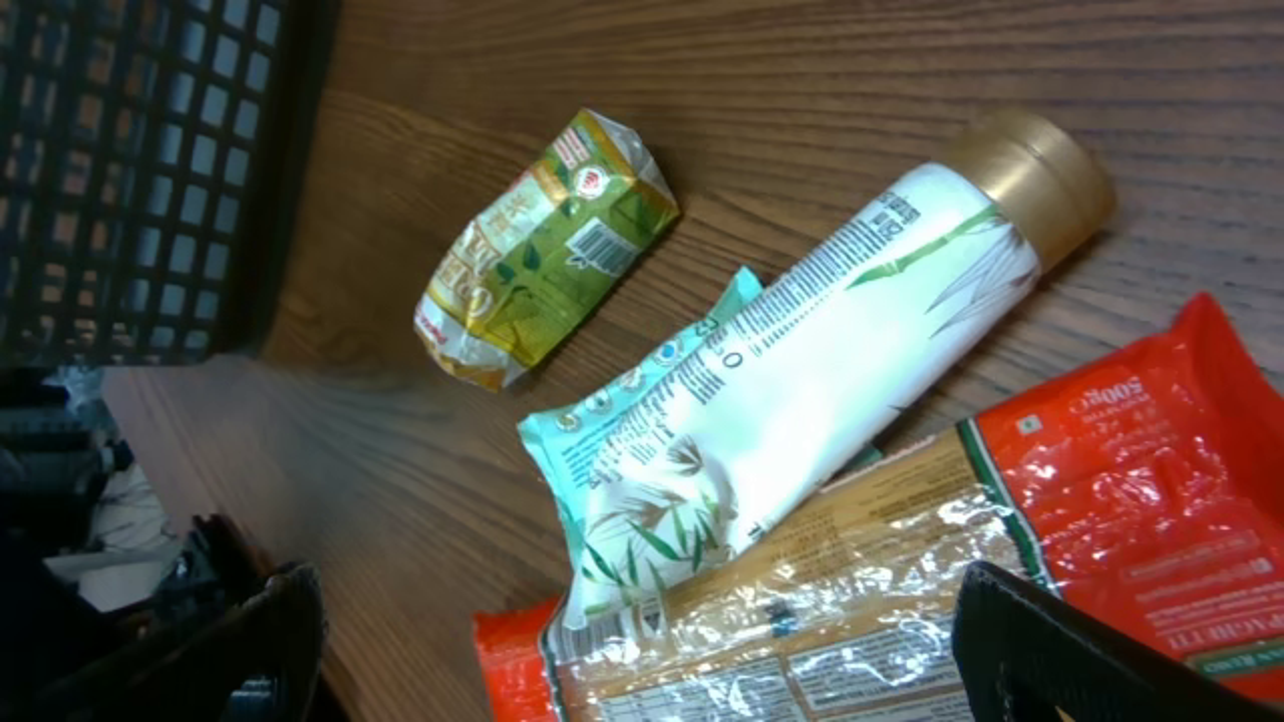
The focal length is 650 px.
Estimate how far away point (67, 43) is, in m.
0.391
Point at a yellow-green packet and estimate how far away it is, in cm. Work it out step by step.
Pixel: (536, 259)
Opposite edges: (438, 361), (644, 151)
Span in the image = √((644 - 438)² + (361 - 151)²) = 294 px
Actual span ≈ 13.3 cm
Depth = focal length · actual span / span in the image = 650 · 13.3 / 294 = 29.4 cm
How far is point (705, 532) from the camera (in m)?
0.213
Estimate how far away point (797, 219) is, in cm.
26.3
